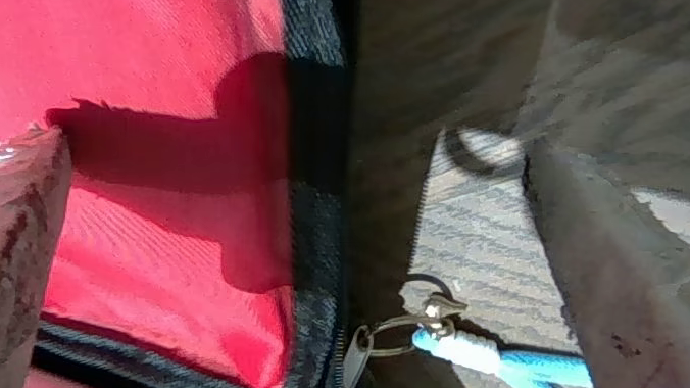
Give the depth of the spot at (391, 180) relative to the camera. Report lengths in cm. 21.0 centimetres
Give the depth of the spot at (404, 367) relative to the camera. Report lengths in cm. 25.2 centimetres
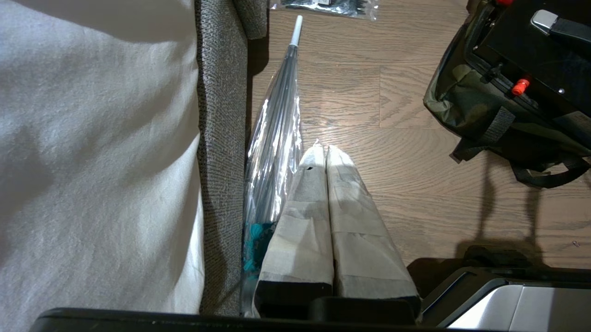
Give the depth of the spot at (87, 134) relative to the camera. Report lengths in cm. 14.3 centimetres
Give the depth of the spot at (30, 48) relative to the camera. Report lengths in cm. 11.4 centimetres
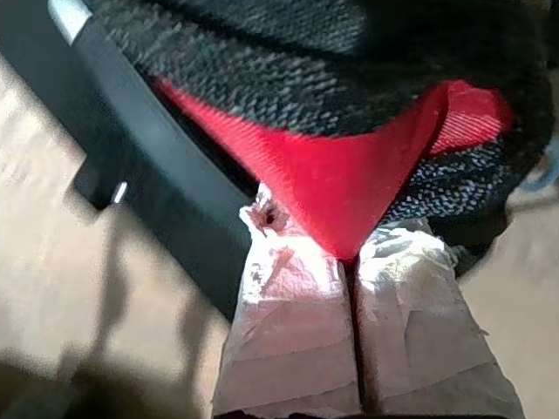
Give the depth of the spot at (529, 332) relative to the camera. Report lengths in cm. 45.3 centimetres
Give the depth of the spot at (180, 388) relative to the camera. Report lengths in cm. 58.9 centimetres
